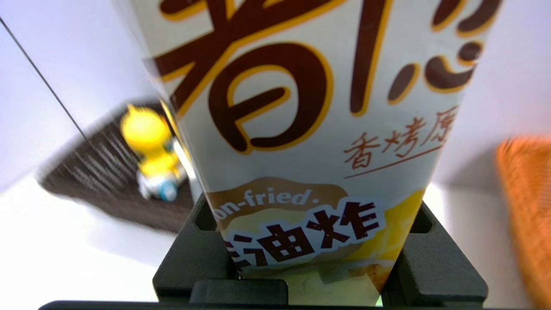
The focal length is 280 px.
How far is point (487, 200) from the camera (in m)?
0.346
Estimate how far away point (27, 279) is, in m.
0.358
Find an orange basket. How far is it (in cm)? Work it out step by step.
Location: (523, 152)
Edges: (523, 137), (523, 280)
Span in the image = 280 - 137 = 143 px
Physical span ≈ 14.2 cm
Distance = focal length * physical span / span in the image = 280 * 14.2 / 143 = 27.8 cm
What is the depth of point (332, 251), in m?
0.066
